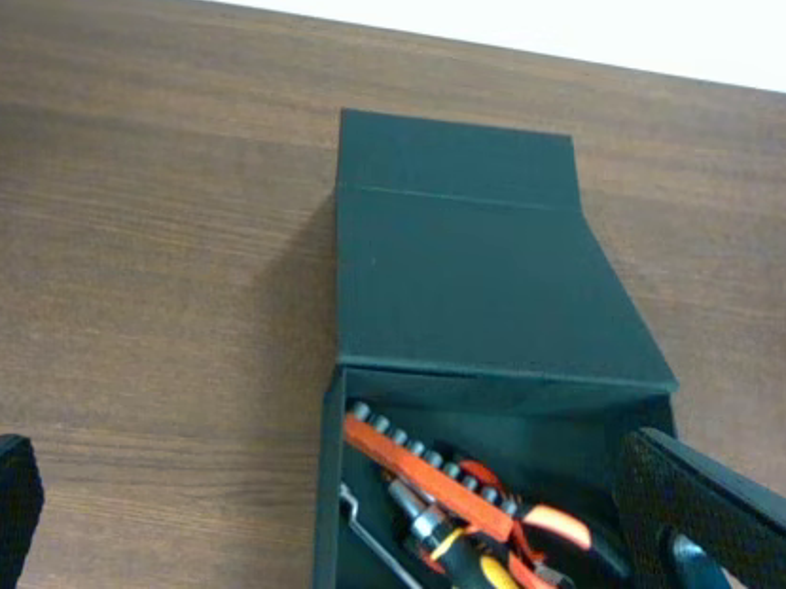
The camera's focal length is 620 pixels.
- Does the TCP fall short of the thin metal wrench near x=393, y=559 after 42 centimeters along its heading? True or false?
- False
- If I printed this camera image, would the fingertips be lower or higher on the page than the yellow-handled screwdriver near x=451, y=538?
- In the camera image, the fingertips appear higher than the yellow-handled screwdriver near x=451, y=538.
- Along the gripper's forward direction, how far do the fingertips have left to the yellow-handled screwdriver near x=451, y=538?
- About 6.7 inches along the axis.
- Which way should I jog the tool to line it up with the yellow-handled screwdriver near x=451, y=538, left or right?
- Right, I think.
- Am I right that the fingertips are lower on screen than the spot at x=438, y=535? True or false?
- False.
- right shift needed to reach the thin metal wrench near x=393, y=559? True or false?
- True
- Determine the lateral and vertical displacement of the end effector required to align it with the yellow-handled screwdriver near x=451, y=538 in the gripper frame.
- Go 2.7 inches to the right and 9.1 inches down.
